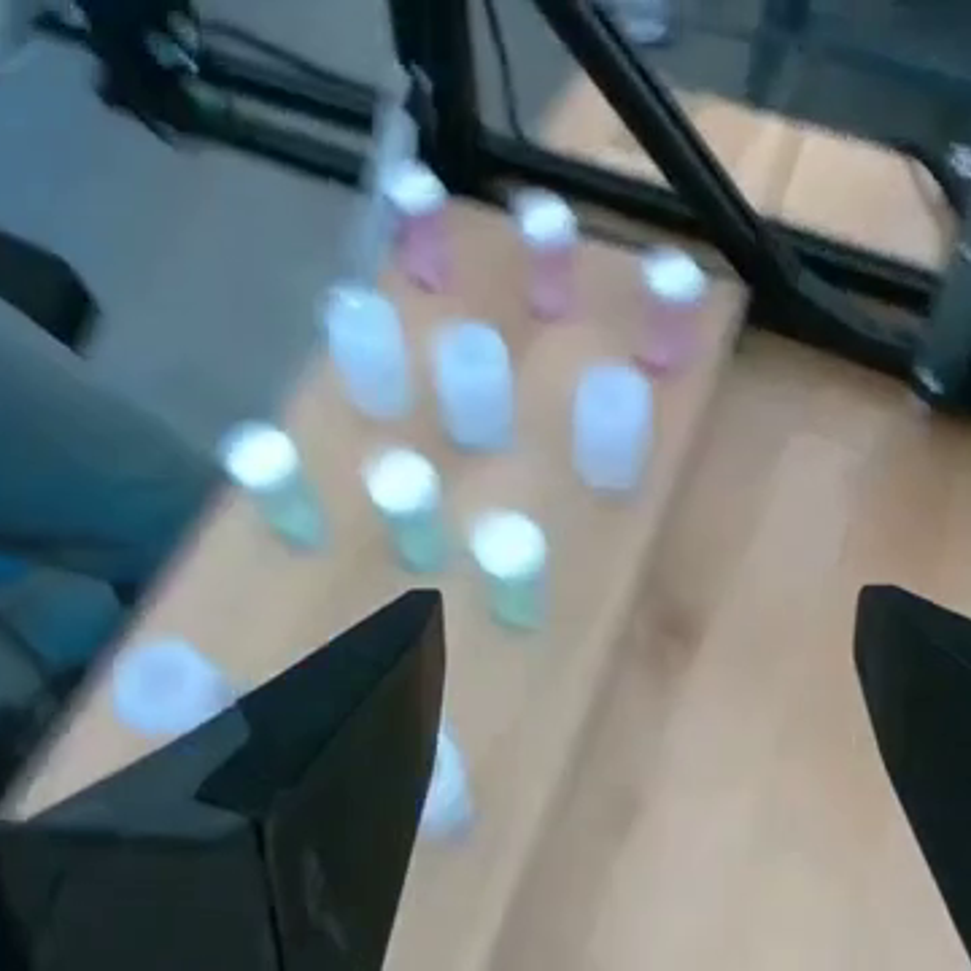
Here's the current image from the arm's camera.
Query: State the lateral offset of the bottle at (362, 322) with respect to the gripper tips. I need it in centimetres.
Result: 11.9cm left to line up with the bottle at (362, 322).
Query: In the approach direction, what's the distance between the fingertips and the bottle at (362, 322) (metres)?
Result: The bottle at (362, 322) is 0.302m ahead.
